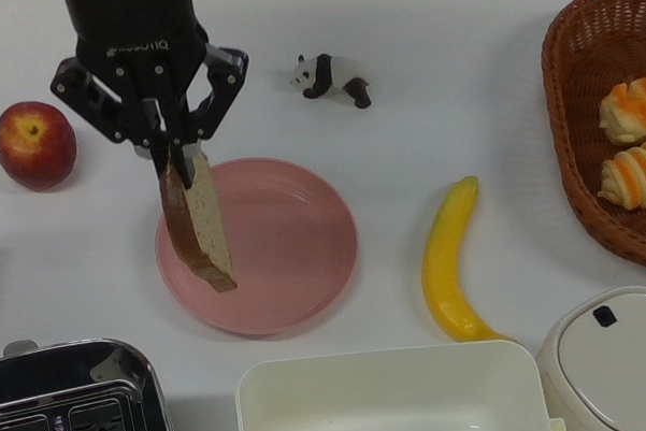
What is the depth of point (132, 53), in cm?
60.0
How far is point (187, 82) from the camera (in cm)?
61.4
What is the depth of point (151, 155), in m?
0.667
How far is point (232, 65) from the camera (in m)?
0.608
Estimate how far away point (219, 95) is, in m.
0.616
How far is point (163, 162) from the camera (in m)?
0.671
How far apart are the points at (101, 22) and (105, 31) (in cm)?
0.6
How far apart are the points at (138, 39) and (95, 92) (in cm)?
8.5
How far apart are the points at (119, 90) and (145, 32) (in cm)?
6.2
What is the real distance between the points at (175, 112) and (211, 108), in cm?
2.3
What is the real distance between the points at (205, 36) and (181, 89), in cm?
3.7
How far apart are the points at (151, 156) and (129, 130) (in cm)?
2.5
